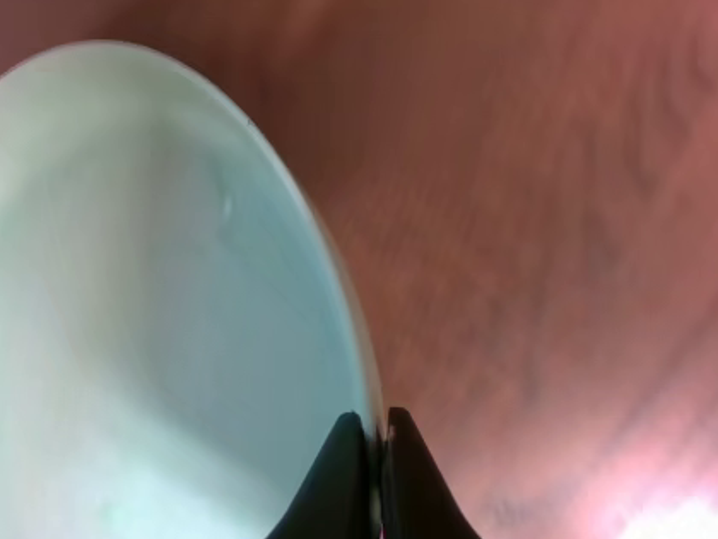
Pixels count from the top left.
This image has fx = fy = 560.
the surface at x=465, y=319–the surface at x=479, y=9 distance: 5.6 inches.
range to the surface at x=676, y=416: 9.6 inches.
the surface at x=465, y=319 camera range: 10.0 inches.
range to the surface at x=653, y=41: 9.4 inches.
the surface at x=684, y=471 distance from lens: 9.5 inches.
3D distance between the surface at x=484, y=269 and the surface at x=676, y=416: 4.1 inches.
